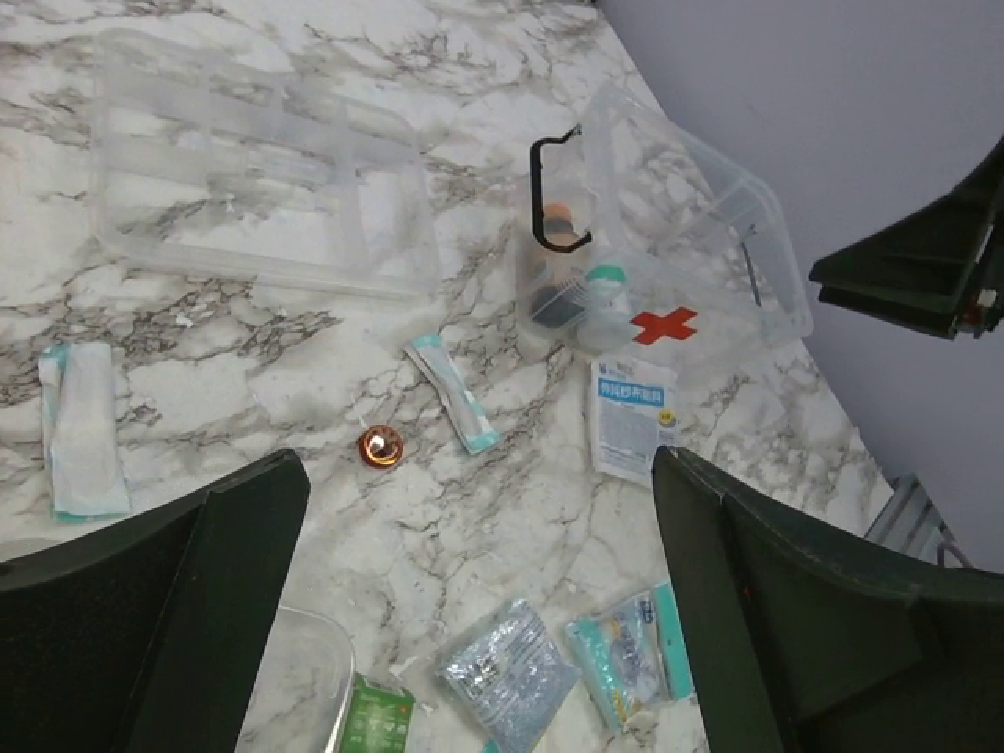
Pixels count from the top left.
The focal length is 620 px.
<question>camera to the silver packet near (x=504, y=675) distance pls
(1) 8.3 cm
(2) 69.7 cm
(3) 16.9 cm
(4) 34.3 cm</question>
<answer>(4)</answer>
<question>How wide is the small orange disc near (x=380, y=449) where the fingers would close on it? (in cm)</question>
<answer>2.7 cm</answer>
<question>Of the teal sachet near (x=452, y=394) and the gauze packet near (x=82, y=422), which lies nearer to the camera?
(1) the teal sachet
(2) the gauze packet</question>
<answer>(2)</answer>
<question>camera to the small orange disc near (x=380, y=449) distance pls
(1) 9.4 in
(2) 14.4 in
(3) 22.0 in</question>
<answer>(2)</answer>
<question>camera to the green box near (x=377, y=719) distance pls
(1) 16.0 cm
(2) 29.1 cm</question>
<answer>(2)</answer>
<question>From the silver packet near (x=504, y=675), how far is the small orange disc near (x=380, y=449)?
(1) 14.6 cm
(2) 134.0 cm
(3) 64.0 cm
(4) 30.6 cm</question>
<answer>(1)</answer>
